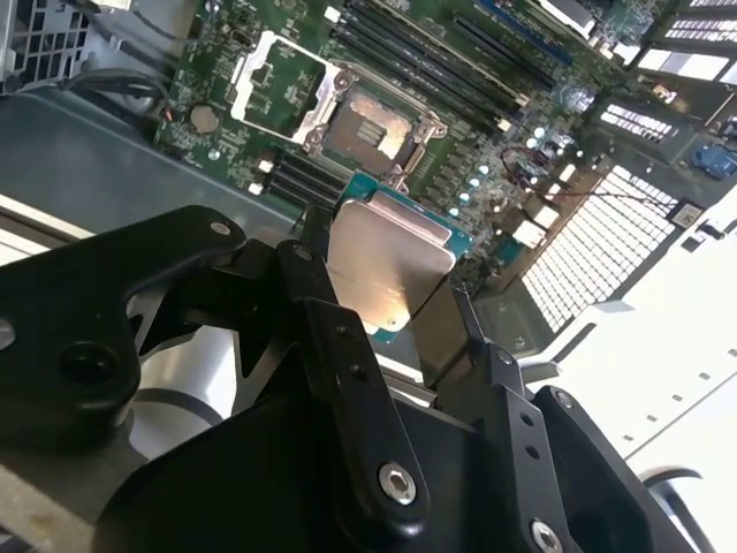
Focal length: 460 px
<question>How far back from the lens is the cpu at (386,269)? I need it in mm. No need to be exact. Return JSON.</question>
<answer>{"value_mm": 141}</answer>
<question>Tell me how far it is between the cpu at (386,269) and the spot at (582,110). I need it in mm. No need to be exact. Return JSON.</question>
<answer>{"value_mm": 289}</answer>
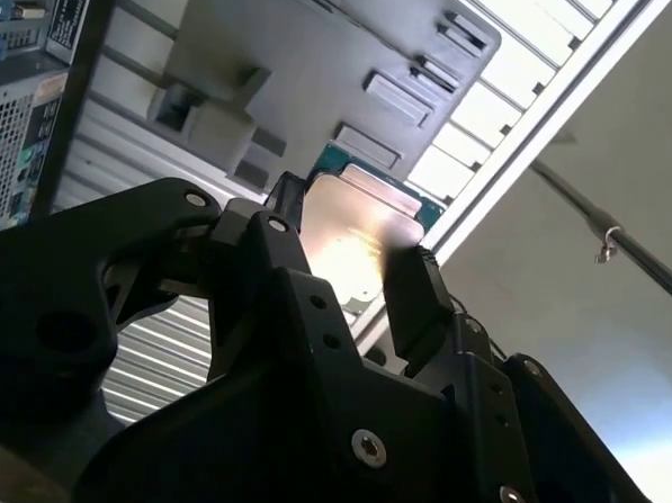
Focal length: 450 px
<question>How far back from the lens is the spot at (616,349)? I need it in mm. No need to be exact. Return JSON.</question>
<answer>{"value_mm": 1693}</answer>
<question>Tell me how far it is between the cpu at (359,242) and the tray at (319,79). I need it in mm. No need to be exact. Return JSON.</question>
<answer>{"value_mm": 247}</answer>
